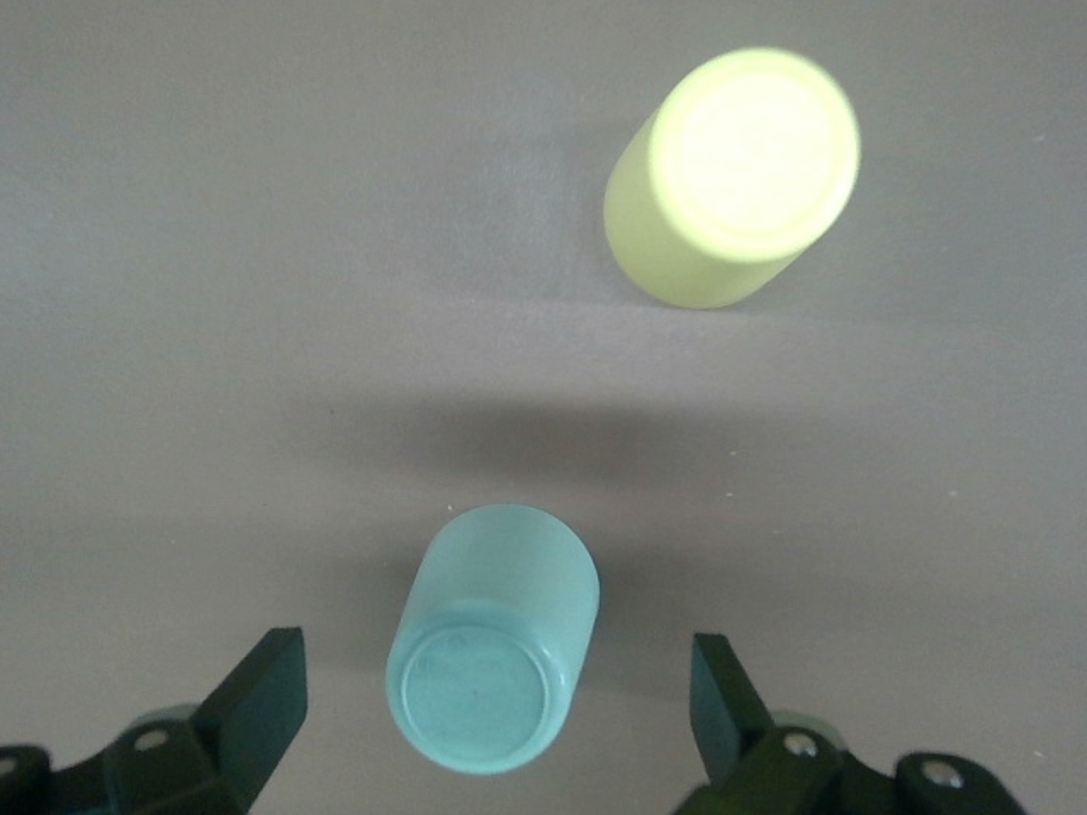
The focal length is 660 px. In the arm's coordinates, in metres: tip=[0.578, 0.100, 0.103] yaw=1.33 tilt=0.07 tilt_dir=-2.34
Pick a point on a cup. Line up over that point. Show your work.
Cup: pixel (493, 654)
Going straight down, the gripper lands at: (518, 594)
Offset right in the picture ≈ -0.006 m
Offset up in the picture ≈ -0.013 m
Picture right, in the arm's axes = (cos(yaw), sin(yaw)) = (cos(1.33), sin(1.33)) = (0.238, 0.971)
Picture up, in the arm's axes = (-sin(yaw), cos(yaw)) = (-0.971, 0.238)
Move = offset right × picture right + offset up × picture up = -0.006 × (0.238, 0.971) + (-0.013) × (-0.971, 0.238) = (0.011, -0.009) m
New position = tip + move = (0.578, 0.100) + (0.011, -0.009) = (0.589, 0.091) m
Length of the move = √(0.011² + (-0.009)²) = 0.014 m
Lined up before moving (within 0.02 m)? 0.014 < 0.02, so yes
